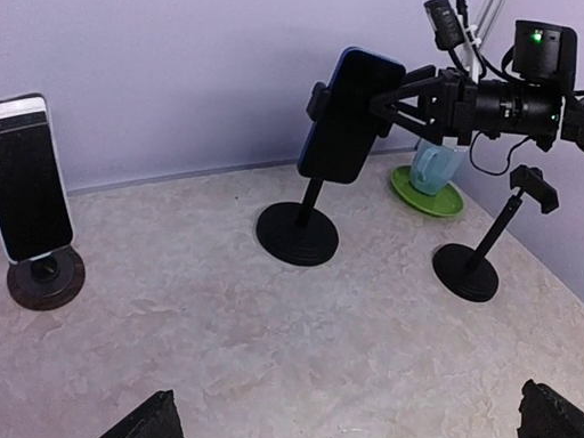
> How far forward along the gripper's pointing direction does the phone stand at [41, 284] sit relative to the gripper's fingertips? Give it in cm. Number only.
20.5
> To grab the phone stand at [41, 284], do I steer left or right?
left
